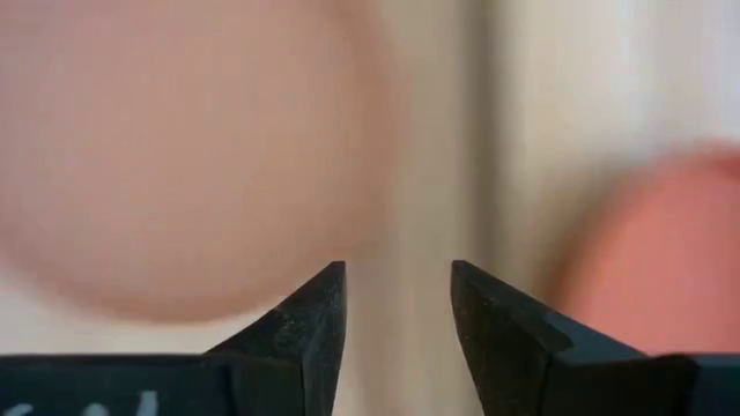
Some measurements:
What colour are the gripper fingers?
The gripper fingers are black.
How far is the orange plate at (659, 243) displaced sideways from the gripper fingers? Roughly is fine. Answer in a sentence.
It's 15cm right.
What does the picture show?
A blurry close-up shows a pale pinkish round object on the left and a redder rounded object on the right, with two dark gripper fingers at the bottom.
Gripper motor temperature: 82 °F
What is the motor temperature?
82 °F
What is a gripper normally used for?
It is normally used for grasping and holding objects.
